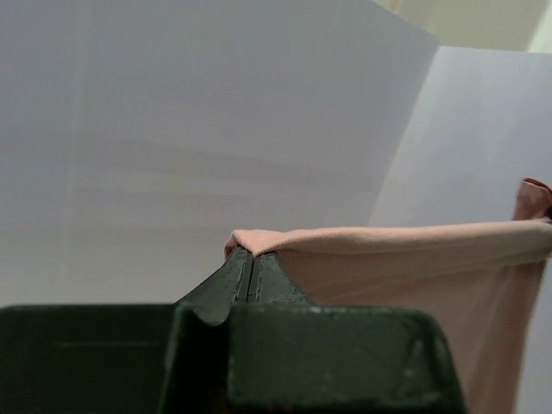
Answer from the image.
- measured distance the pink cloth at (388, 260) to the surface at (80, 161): 57.1 cm
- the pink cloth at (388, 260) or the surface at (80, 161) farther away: The surface at (80, 161)
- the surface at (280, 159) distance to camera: 80.2 cm
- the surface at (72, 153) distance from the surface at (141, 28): 24.2 cm
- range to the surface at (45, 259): 63.4 cm
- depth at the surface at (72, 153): 58.0 cm
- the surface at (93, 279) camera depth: 69.8 cm
